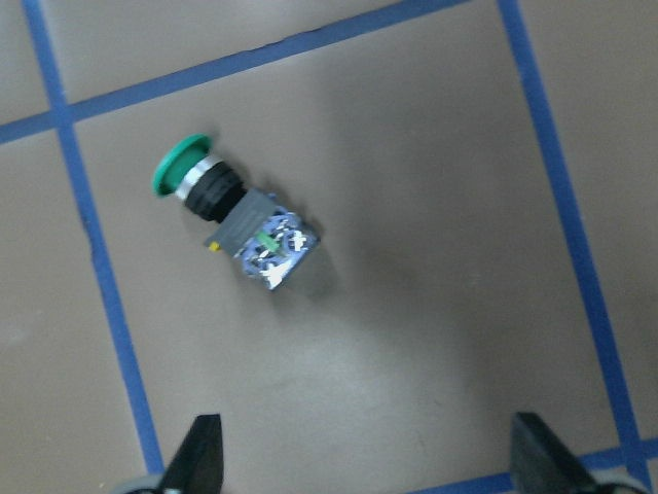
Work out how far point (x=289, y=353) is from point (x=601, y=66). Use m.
0.212
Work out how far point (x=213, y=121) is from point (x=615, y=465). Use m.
0.267
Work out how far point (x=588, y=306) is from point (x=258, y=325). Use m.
0.166
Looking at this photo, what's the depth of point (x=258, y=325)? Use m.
0.248
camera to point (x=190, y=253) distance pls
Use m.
0.250
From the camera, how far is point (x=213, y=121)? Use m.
0.248
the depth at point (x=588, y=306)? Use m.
0.234
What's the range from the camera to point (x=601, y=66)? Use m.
0.233
